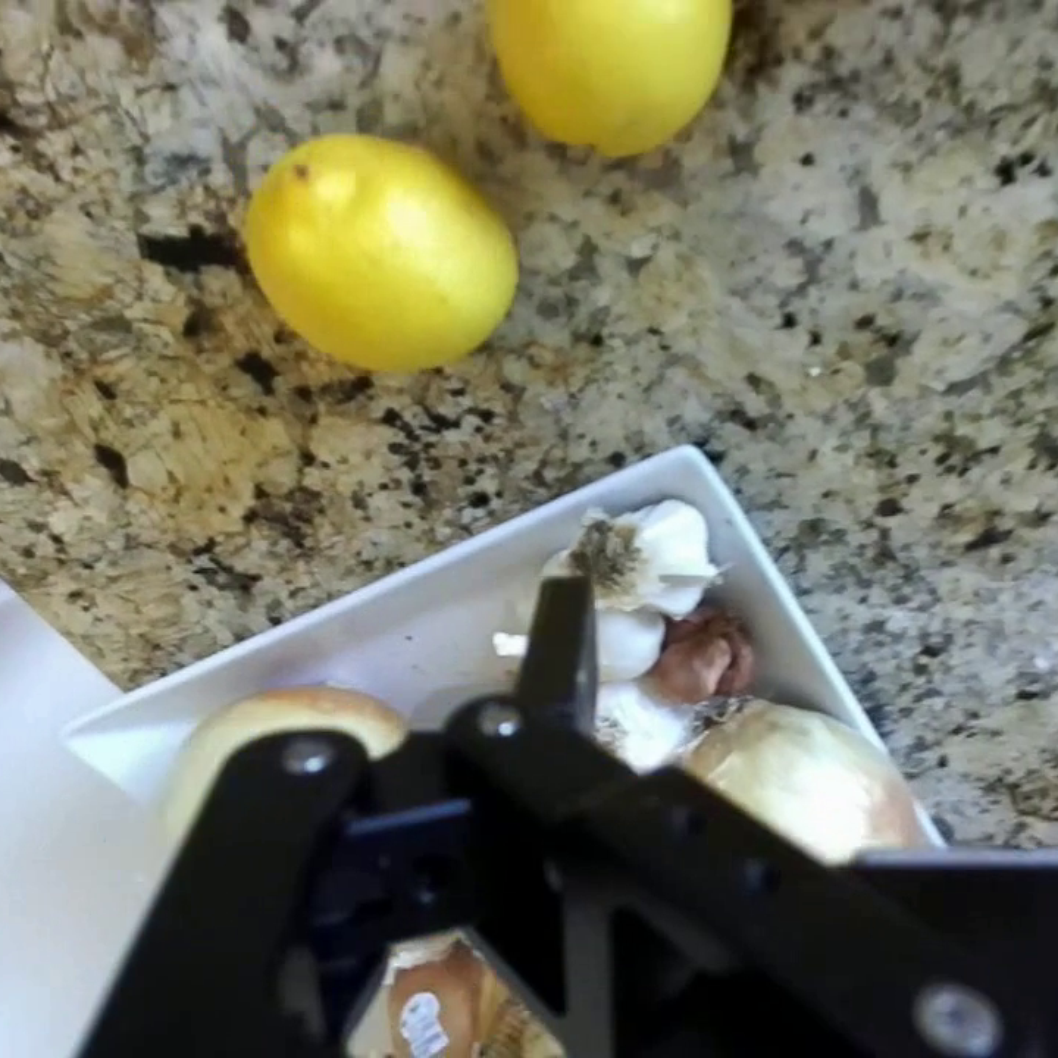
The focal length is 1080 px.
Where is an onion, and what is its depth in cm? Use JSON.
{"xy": [779, 758], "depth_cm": 36.6}
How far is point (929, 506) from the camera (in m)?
0.382
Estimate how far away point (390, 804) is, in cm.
11.1
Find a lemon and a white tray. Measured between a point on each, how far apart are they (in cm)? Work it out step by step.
Lemon: at (381, 247), depth ≈ 26.6 cm
White tray: at (394, 641), depth ≈ 39.8 cm
Gap in the image plane ≈ 11.5 cm
Depth gap = 39.8 - 26.6 = 13.2 cm
Distance = √(gap in the image plane² + depth gap²) = √(11.5² + 13.2²) = 17.5 cm
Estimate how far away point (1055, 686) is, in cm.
43.2
